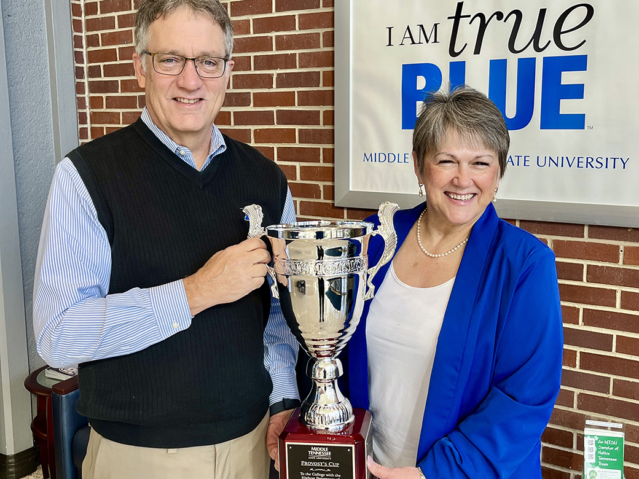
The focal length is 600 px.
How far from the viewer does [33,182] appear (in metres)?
3.09

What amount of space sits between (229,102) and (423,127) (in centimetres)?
151

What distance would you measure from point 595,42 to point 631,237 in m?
0.65

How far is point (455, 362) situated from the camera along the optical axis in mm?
1422

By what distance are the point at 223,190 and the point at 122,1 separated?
191 centimetres

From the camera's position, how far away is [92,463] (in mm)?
1608

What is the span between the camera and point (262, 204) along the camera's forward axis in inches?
65.7

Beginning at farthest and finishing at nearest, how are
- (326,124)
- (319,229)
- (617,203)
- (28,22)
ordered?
1. (28,22)
2. (326,124)
3. (617,203)
4. (319,229)

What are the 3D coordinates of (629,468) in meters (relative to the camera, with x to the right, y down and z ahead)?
(1.06, 0.78, 2.08)

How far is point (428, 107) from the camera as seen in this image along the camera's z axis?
152 centimetres

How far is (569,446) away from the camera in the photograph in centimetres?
219

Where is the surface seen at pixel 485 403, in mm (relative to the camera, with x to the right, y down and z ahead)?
(376, 372, 1377)

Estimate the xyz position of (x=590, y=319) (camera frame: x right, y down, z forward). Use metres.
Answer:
(0.93, 0.28, 2.09)

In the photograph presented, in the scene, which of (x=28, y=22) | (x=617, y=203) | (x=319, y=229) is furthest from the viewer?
(x=28, y=22)

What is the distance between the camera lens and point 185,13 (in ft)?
4.81

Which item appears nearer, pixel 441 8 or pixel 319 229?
pixel 319 229

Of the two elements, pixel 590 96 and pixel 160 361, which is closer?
pixel 160 361

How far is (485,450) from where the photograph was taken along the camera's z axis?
134cm

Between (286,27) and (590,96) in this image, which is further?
(286,27)

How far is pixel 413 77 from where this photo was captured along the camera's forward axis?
91.9 inches

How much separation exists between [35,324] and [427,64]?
5.35ft

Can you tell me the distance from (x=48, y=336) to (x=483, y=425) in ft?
3.28

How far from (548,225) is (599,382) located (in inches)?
22.4
